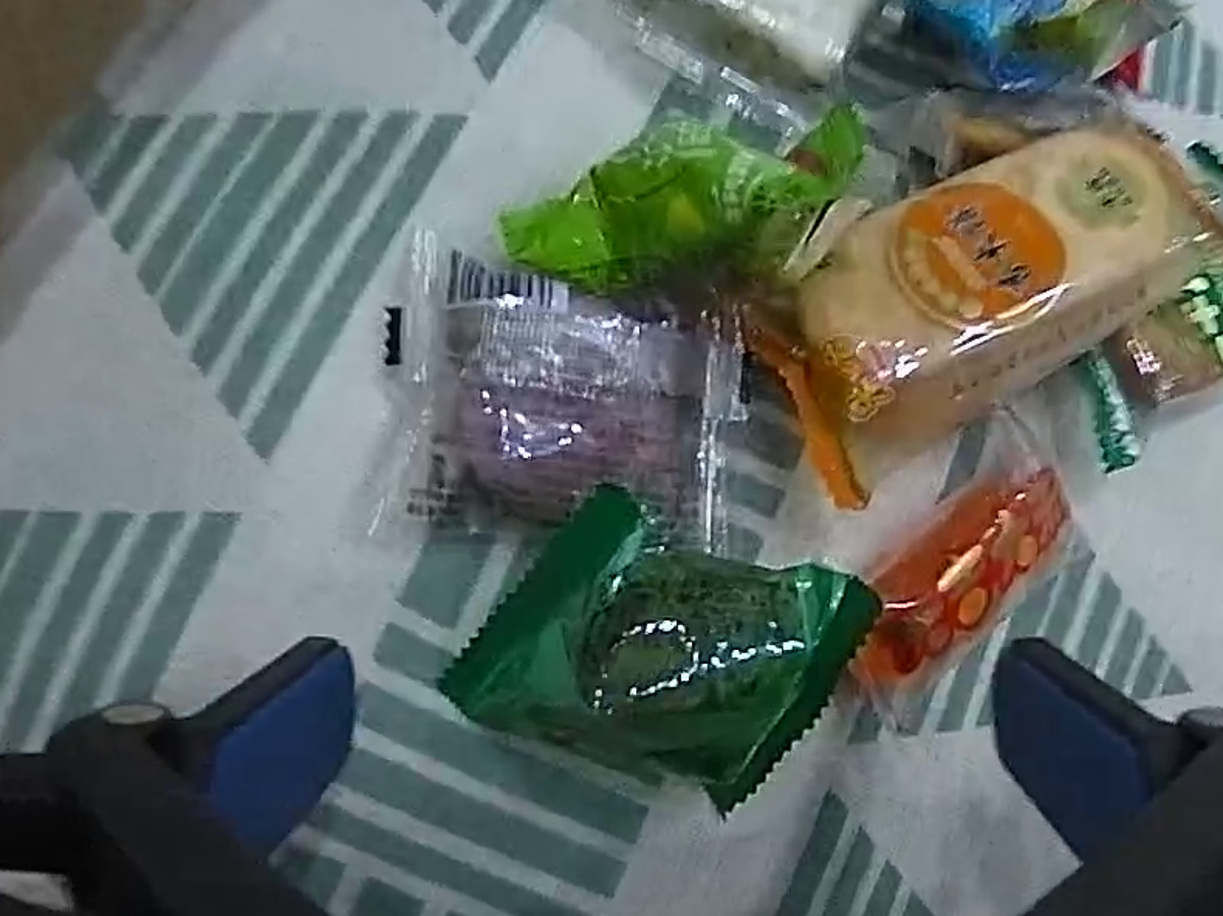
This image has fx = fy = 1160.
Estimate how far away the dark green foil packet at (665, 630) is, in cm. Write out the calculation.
Actual size ≈ 3.1 cm
Edge pixels: (614, 768), (695, 550)
Size in pixels = √((695 - 614)² + (768 - 550)²) = 233 px
Distance from the camera = focal length · actual size / size in pixels = 1160 · 3.1 / 233 = 15.4 cm
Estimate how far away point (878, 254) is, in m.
0.20
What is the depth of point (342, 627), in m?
0.17
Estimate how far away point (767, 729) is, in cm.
14.4
